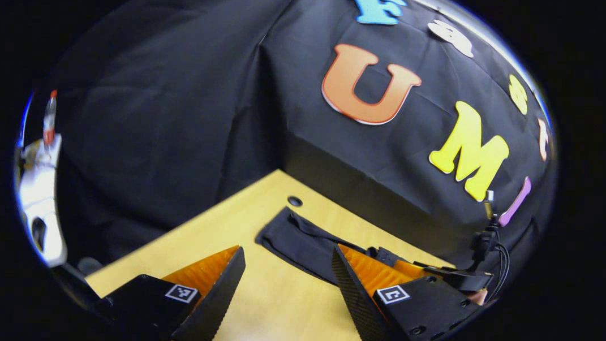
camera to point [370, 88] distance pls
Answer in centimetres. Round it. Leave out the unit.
54
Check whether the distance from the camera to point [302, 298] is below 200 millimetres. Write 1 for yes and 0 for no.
0
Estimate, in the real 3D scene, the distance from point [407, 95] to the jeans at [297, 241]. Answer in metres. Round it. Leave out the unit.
0.62
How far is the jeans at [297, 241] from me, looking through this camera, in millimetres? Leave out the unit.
415
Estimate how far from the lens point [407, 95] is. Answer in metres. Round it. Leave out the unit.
0.50
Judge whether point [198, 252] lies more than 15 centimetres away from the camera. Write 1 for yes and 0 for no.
1
